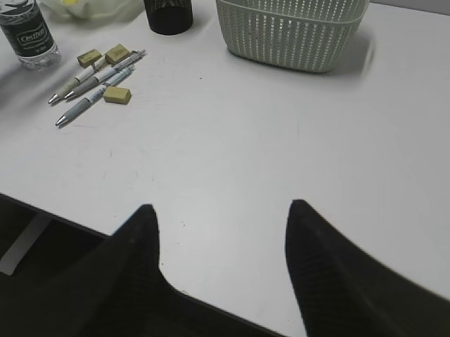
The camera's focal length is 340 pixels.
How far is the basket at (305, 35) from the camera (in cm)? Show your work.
Real size ≈ 18.3 cm
Opposite edges: (223, 36), (351, 36)
Size in pixels = 351 - 223 = 128 px
Depth = focal length × real size / size in pixels = 340 × 18.3 / 128 = 48.6 cm
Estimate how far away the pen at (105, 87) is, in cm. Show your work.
Real size ≈ 14.8 cm
Opposite edges: (56, 125), (134, 66)
Size in pixels = √((134 - 56)² + (125 - 66)²) = 98 px
Depth = focal length × real size / size in pixels = 340 × 14.8 / 98 = 51.3 cm
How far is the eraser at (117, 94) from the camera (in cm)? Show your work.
Real size ≈ 3.7 cm
Opposite edges: (104, 93), (131, 97)
Size in pixels = √((131 - 104)² + (97 - 93)²) = 27 px
Depth = focal length × real size / size in pixels = 340 × 3.7 / 27 = 46.6 cm
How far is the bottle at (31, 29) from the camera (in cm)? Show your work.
Real size ≈ 5.7 cm
Opposite edges: (9, 40), (46, 23)
Size in pixels = √((46 - 9)² + (40 - 23)²) = 41 px
Depth = focal length × real size / size in pixels = 340 × 5.7 / 41 = 47.3 cm
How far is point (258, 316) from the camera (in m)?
0.315
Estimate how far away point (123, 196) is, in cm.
39.8
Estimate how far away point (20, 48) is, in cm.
50.7
